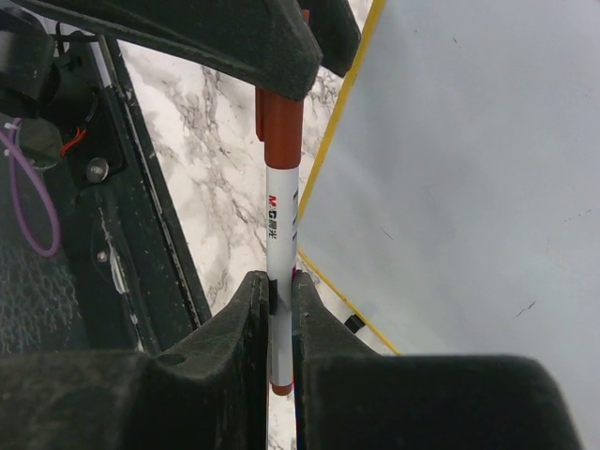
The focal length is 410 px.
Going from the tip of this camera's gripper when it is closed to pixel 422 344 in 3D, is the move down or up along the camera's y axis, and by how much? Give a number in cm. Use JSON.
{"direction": "down", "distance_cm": 7.2}

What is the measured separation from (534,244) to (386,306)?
0.137 meters

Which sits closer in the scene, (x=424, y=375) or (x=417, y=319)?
(x=424, y=375)

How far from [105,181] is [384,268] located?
348 mm

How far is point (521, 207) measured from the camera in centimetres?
19.5

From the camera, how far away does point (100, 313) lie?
17.59 inches

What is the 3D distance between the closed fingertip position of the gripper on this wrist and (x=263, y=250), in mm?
265

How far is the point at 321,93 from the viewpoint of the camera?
1.370 feet

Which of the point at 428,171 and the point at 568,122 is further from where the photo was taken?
the point at 428,171

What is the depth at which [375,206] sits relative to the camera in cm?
26.7

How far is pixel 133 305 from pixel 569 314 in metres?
0.397

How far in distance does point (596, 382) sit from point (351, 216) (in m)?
0.171

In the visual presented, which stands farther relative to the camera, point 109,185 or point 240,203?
point 109,185

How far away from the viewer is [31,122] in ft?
1.679

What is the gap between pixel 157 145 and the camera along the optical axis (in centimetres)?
46.1

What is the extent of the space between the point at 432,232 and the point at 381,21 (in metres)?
0.120

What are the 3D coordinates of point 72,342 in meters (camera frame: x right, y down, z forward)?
(-0.256, 0.132, 0.451)

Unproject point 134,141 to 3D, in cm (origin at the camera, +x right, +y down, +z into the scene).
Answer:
(-19.3, -9.7, 47.1)

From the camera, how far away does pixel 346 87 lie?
0.758 ft

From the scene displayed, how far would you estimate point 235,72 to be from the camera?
0.102 metres

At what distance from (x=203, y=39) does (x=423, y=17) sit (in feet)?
0.398

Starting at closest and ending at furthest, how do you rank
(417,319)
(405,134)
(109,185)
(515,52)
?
(515,52)
(405,134)
(417,319)
(109,185)

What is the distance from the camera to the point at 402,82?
20.5 centimetres

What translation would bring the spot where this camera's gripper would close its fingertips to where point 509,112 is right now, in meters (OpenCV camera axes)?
(0.097, -0.069, 0.026)

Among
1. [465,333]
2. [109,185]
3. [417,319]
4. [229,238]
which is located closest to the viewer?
[465,333]

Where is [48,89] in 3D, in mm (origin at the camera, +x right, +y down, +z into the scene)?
(-254, -137, 406)

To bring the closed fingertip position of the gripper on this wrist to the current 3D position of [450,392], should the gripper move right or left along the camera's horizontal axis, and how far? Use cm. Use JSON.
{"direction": "right", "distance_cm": 1.8}
